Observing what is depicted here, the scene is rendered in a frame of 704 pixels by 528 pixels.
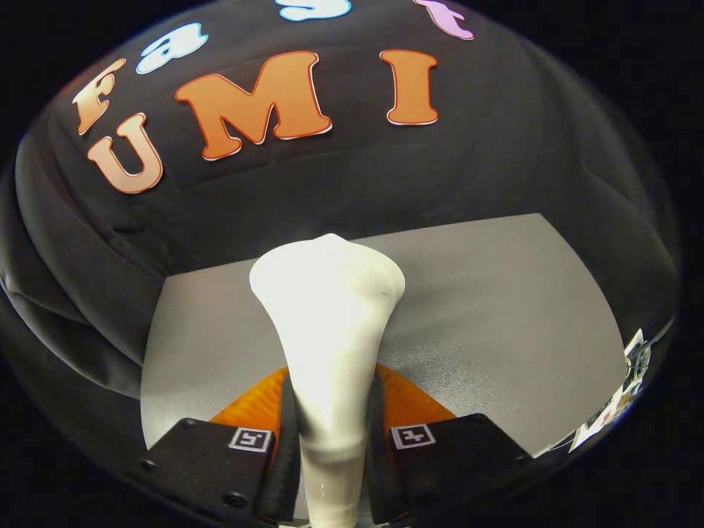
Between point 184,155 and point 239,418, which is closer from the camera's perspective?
point 239,418

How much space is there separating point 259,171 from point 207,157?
0.641 ft

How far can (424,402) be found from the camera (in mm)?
97

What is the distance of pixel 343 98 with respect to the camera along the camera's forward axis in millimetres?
545

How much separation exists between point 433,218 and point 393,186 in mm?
271

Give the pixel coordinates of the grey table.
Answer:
(502, 314)

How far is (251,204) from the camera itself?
2.516 feet

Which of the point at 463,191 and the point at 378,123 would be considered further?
the point at 463,191

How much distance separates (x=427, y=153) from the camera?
0.758 m

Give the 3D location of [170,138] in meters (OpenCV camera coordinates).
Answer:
(-0.561, -0.469, 0.465)

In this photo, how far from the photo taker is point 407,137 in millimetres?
695

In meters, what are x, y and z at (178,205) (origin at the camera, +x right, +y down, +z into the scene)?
(-0.632, -0.254, 0.671)

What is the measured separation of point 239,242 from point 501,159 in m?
1.229

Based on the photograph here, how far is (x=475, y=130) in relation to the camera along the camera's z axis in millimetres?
691

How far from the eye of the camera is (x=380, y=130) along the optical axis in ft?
2.163

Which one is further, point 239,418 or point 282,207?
point 282,207

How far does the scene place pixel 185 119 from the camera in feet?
1.443

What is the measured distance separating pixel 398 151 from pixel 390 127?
0.359ft

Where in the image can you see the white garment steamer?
(327, 330)
